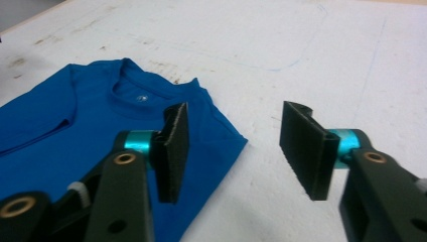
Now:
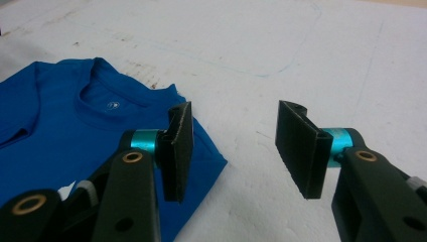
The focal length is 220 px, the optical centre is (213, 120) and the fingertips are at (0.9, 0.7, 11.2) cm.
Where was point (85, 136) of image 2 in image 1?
[119, 125]
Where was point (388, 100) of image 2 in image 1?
[391, 87]
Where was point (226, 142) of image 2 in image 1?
[245, 126]
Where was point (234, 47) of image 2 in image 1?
[247, 46]
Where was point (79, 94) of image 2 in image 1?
[111, 89]
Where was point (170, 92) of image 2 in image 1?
[193, 85]
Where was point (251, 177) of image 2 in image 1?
[268, 155]
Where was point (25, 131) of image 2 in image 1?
[67, 122]
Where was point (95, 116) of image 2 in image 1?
[127, 107]
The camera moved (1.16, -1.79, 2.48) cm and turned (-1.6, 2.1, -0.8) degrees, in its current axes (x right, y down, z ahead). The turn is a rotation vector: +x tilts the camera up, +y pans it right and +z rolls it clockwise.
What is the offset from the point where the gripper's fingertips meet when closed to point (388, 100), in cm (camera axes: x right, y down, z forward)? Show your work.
Same point in image 1: (391, 87)
Lens distortion: small
Without the rotation = (391, 87) rotated by (1.6, -2.1, 0.8) degrees = (379, 84)
Disparity in y = 84 - 100 = -16 px
Pixels from centre = 84 - 120 = -36 px
Depth = (focal length * move down - pixels from centre * move ahead) / disparity = (220 * (-1.79) - (-36) * 2.48) / (-16) = (-393.8 - (-89.28)) / (-16) = -304.52 / (-16) = 19.0 cm
Right of the camera: about 15.3 cm
Down from the camera: about -1.8 cm
Offset = (right, down, depth) - fingertips = (15.3, -1.8, 19.0) - (0.9, 0.7, 11.2) = (14.4, -2.5, 7.8) cm
Between the fingers? no
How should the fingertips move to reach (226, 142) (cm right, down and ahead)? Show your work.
Same point in image 1: (245, 126)
Lens distortion: small
Without the rotation = (245, 126) rotated by (1.6, -2.1, 0.8) degrees = (237, 120)
Disparity in y = 120 - 142 = -22 px
Pixels from centre = 120 - 120 = 0 px
Depth = (focal length * move down - pixels from centre * move ahead) / disparity = (220 * (-1.79) - 0 * 2.48) / (-22) = (-393.8 - 0) / (-22) = -393.8 / (-22) = 17.9 cm
Right of the camera = (x - centre x) * depth / focal length = (226 - 213) * 17.9 / 220 = 1.1 cm
Down from the camera = (y - centre y) * depth / focal length = (142 - 120) * 17.9 / 220 = 1.8 cm
Offset = (right, down, depth) - fingertips = (1.1, 1.8, 17.9) - (0.9, 0.7, 11.2) = (0.2, 1.1, 6.7) cm
Between the fingers? no
